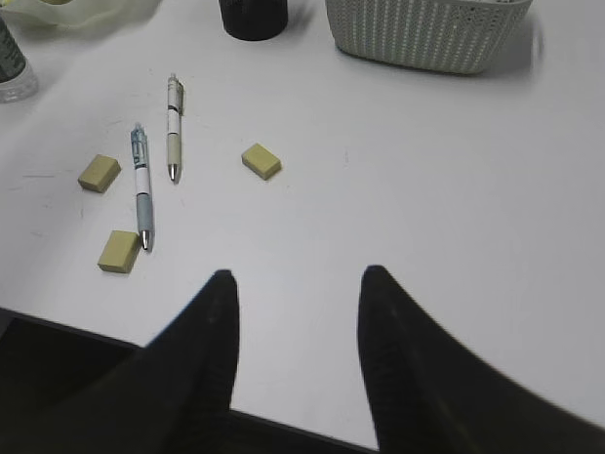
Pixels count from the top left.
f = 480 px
the point at (184, 258) camera range: 373 mm
the point at (487, 138) camera range: 431 mm
the point at (244, 4) camera range: 495 mm
the point at (43, 57) camera range: 517 mm
the point at (297, 9) camera range: 552 mm
the point at (171, 98) camera range: 470 mm
